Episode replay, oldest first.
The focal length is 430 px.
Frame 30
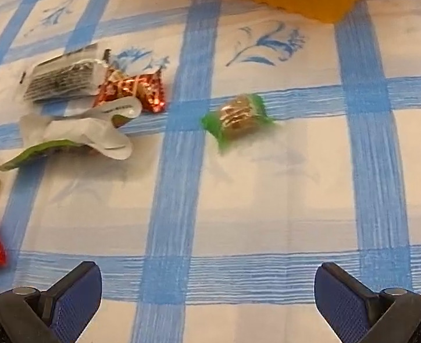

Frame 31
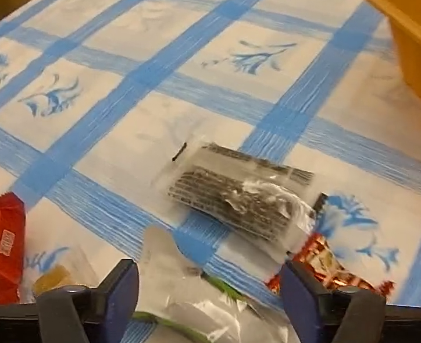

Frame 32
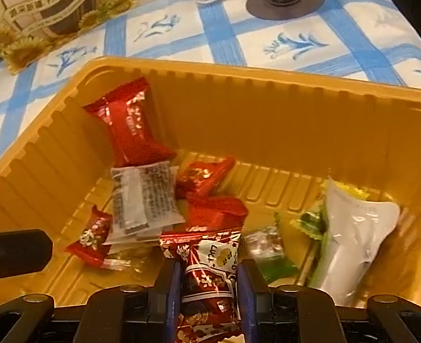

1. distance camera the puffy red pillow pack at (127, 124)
30.5 cm.
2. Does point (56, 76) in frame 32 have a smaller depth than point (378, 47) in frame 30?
Nope.
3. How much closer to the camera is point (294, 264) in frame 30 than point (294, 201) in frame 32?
6.3 cm.
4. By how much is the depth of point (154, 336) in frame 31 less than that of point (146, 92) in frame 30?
10.3 cm.
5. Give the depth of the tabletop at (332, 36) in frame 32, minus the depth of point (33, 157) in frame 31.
9.4 cm.
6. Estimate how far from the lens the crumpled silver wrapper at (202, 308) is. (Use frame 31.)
17.8 cm.
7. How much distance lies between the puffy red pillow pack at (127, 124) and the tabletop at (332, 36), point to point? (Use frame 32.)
21.4 cm.
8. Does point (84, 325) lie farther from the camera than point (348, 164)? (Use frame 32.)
Nope.
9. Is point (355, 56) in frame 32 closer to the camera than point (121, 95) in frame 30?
Nope.
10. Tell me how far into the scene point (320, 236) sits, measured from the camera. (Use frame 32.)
24.2 cm.
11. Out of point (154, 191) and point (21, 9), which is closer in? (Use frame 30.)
Point (154, 191).
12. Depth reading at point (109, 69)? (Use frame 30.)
31.2 cm.
